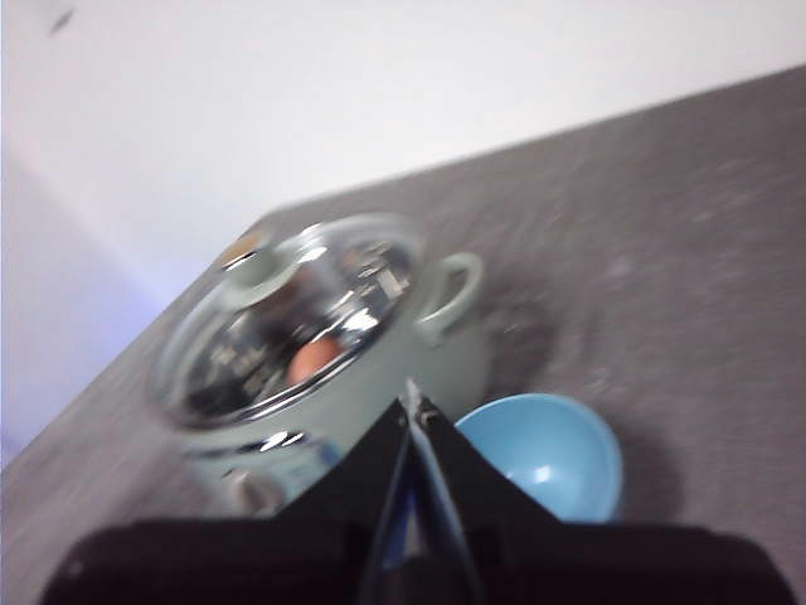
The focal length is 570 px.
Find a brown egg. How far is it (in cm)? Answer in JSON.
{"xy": [317, 353], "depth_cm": 46.3}
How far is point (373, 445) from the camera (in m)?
0.10
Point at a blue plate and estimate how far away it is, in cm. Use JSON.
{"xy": [547, 441], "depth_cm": 36.4}
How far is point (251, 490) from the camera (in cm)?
35.9
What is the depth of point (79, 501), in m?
0.62
